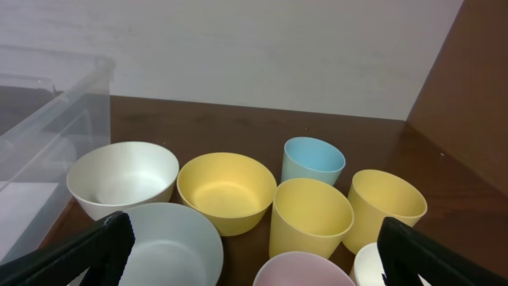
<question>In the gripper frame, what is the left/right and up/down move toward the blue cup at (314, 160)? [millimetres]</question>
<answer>The sideways and vertical offset from the gripper's axis to the blue cup at (314, 160) is 85 mm to the right and 98 mm down.</answer>
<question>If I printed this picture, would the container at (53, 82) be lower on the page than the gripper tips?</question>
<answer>No.</answer>
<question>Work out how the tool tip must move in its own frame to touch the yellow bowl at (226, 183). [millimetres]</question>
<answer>Move the gripper 37 mm to the left, 135 mm down and 237 mm forward.</answer>
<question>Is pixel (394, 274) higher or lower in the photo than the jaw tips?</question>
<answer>Pixel (394, 274) is lower in the photo.</answer>
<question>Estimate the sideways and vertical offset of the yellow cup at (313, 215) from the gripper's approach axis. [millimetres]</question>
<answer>To line the gripper up with the yellow cup at (313, 215) in its own frame, it should move 67 mm to the right and 120 mm down.</answer>
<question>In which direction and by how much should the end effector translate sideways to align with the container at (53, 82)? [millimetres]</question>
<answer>My estimate is 277 mm to the left.</answer>
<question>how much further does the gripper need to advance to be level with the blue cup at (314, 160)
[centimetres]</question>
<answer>24.0 cm ahead.</answer>
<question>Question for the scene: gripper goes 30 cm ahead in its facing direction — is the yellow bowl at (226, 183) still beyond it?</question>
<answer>No</answer>
